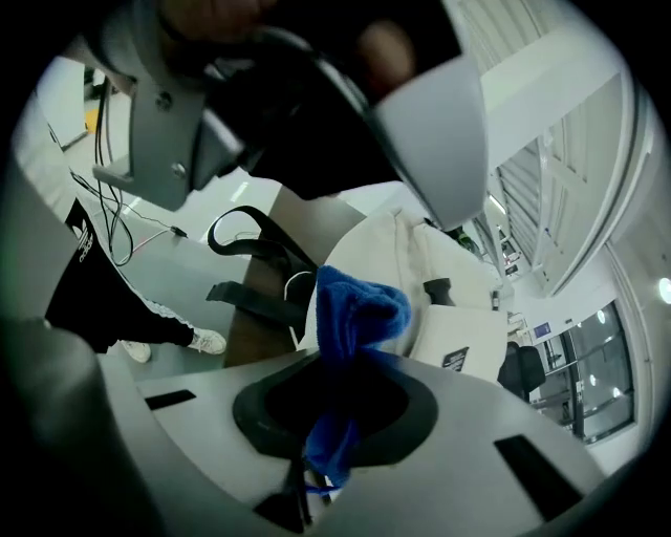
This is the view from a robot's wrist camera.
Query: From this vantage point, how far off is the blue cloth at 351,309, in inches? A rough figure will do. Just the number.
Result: 4
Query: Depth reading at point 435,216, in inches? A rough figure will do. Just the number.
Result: 3
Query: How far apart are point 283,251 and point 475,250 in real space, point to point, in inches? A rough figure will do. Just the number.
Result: 68
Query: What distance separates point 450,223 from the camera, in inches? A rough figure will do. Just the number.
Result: 3
